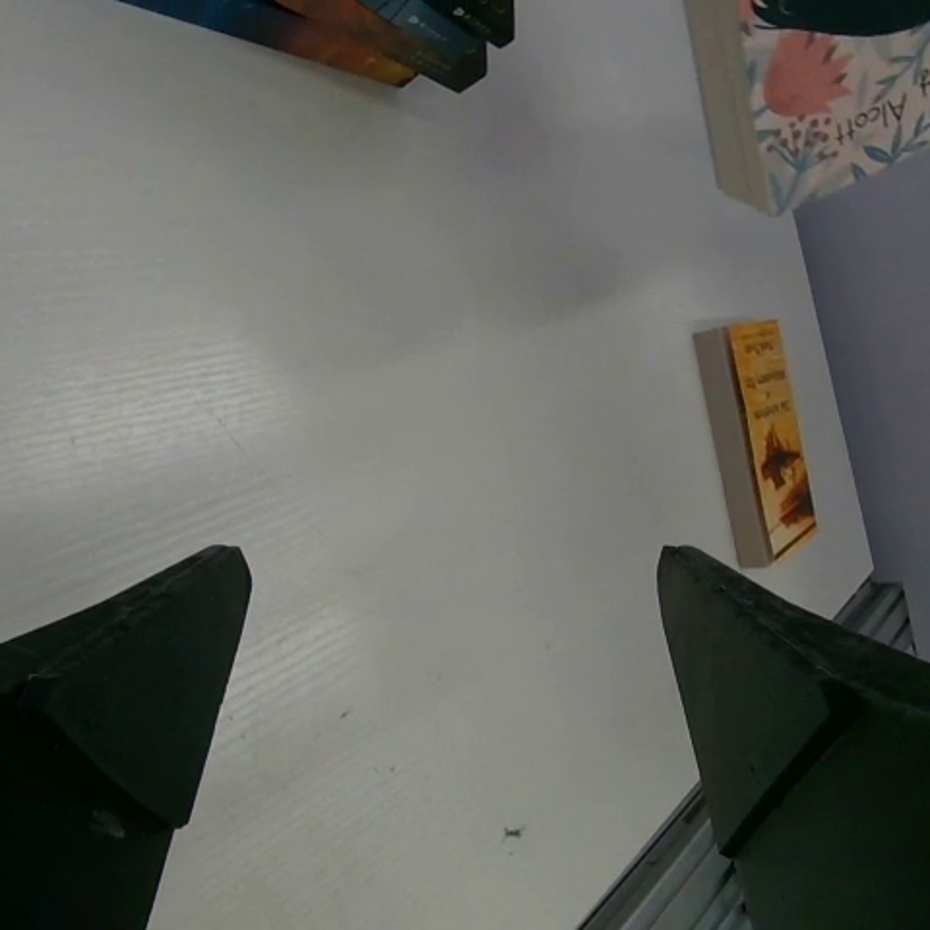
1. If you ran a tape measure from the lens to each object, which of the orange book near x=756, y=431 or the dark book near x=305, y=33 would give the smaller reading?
the dark book
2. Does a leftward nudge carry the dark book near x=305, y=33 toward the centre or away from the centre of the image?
away from the centre
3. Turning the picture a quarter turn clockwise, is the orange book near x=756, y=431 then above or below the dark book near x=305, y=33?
below
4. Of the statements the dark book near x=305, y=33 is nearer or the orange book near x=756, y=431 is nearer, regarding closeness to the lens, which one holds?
the dark book is nearer
